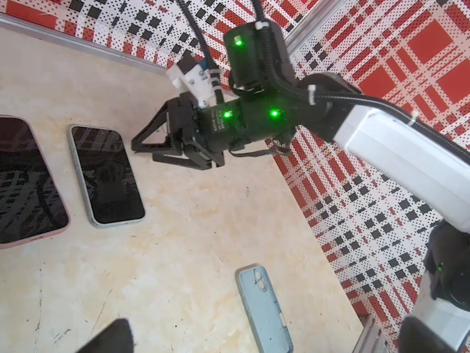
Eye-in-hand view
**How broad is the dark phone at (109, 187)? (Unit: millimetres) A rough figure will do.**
69

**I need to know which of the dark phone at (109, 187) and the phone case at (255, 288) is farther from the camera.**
phone case

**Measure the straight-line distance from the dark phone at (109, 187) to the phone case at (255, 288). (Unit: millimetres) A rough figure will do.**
287

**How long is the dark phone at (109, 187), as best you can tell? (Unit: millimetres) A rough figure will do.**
149

